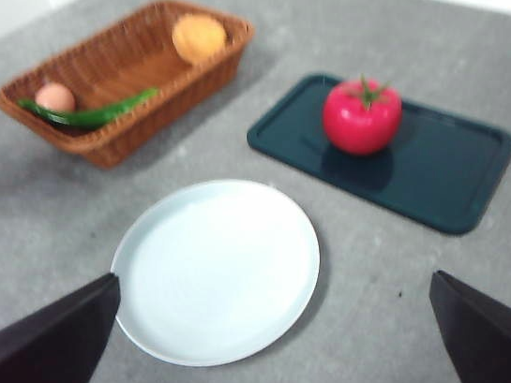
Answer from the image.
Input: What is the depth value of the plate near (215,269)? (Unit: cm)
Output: 38.4
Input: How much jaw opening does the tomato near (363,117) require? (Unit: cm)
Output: 7.9
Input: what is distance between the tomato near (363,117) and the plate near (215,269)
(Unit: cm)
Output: 20.6
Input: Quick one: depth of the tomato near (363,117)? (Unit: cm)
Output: 42.0
